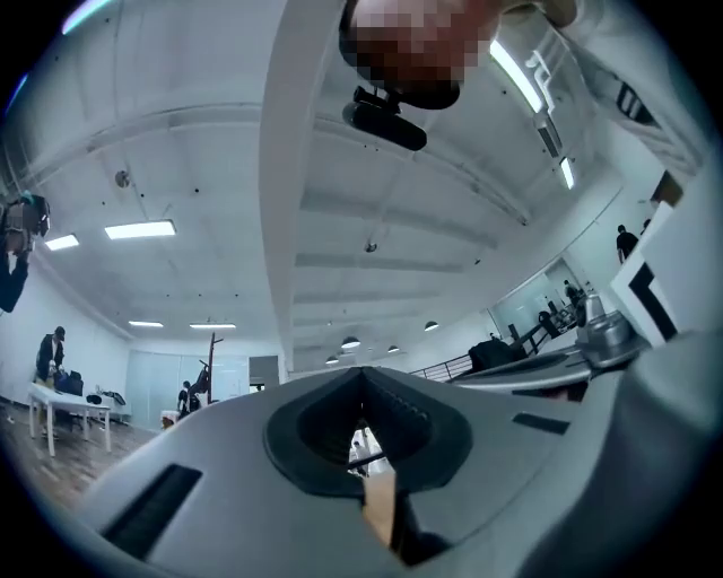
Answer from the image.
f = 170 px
For this image, determine the depth of the point at (x=234, y=152). [meters] 1.47 m
I need to know: is the point at (x=514, y=216) over 1.4 m from the camera? Answer yes or no. Yes
I want to know how far the point at (x=276, y=248) is from the camera. [meters] 1.15 m
How much greater is the camera distance to the point at (x=499, y=243) than to the point at (x=462, y=171) in meters? 1.69 m
Along the viewing direction, how far away is the point at (x=380, y=195) in meters? 2.37 m
